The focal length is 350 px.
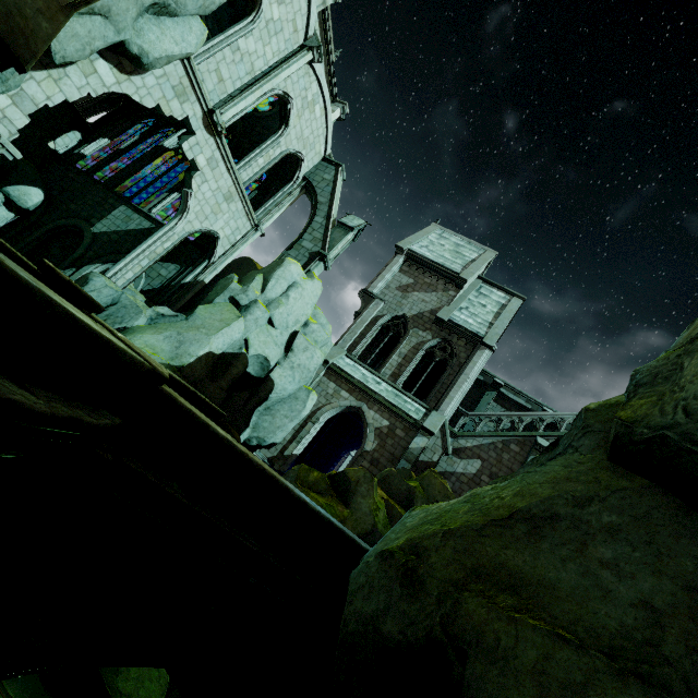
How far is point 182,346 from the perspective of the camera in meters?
12.7

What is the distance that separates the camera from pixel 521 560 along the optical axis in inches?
138

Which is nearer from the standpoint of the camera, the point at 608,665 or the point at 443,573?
the point at 608,665

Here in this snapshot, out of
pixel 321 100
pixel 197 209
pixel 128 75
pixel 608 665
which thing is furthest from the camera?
pixel 321 100

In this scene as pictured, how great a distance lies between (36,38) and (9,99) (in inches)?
222

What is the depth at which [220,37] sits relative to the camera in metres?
13.2

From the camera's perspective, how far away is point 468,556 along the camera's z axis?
3.69m

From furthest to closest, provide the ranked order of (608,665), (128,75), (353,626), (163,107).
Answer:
(163,107), (128,75), (353,626), (608,665)

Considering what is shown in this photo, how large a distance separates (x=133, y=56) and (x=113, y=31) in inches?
37.4

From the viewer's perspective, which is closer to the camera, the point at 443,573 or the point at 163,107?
the point at 443,573

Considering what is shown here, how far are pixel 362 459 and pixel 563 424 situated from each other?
1113cm

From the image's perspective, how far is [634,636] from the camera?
260 cm

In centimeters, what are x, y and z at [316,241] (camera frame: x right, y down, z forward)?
(-167, -558, 1814)

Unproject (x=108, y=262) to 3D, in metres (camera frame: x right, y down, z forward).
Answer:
(-12.94, -4.67, 18.78)

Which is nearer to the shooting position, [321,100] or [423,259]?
[321,100]

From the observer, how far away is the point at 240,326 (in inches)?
554

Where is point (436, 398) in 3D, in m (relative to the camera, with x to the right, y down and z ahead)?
(4.92, 2.78, 19.56)

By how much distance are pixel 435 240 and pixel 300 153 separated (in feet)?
38.5

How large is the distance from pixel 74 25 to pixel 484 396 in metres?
23.7

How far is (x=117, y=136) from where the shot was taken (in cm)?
2469

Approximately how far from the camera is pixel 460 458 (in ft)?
61.2

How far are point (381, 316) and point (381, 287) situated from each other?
215 cm

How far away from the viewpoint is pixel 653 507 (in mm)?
3266
